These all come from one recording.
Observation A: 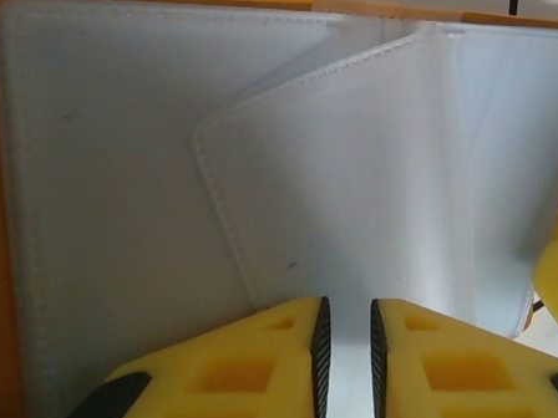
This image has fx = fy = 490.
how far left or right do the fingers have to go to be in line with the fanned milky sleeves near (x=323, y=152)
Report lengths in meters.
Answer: 0.005 to the left
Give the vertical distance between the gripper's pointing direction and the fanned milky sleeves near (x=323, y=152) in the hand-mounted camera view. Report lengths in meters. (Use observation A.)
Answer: 0.033 up
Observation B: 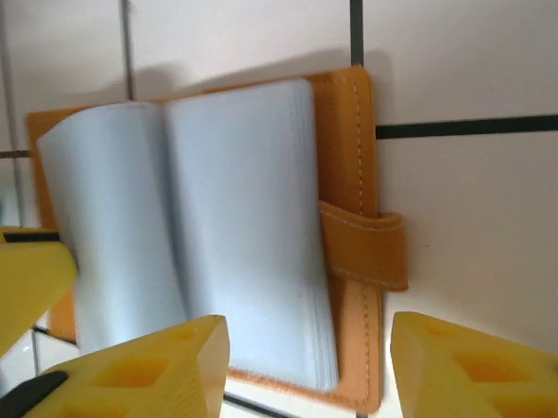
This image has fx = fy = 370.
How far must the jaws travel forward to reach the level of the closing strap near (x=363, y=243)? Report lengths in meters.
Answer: 0.019
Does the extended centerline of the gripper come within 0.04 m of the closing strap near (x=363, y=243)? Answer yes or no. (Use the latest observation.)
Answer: yes
